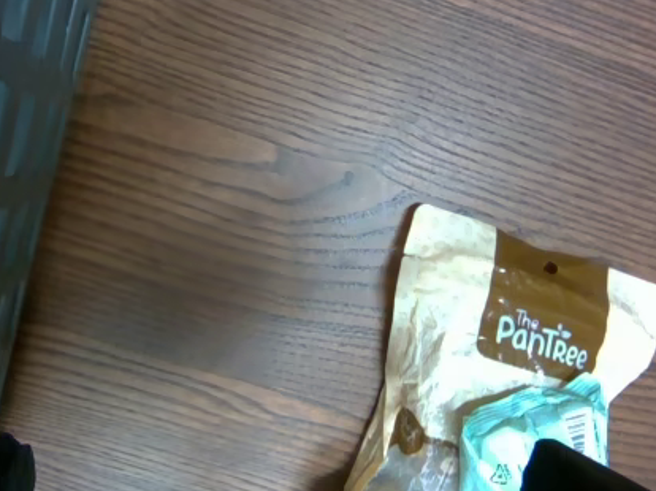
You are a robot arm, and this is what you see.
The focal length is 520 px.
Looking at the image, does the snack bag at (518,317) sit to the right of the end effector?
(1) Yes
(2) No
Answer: (1) Yes
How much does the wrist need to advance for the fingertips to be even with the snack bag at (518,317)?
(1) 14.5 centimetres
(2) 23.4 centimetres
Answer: (1) 14.5 centimetres
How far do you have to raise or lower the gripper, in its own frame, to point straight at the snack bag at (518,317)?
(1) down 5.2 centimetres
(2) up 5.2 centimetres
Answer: (1) down 5.2 centimetres
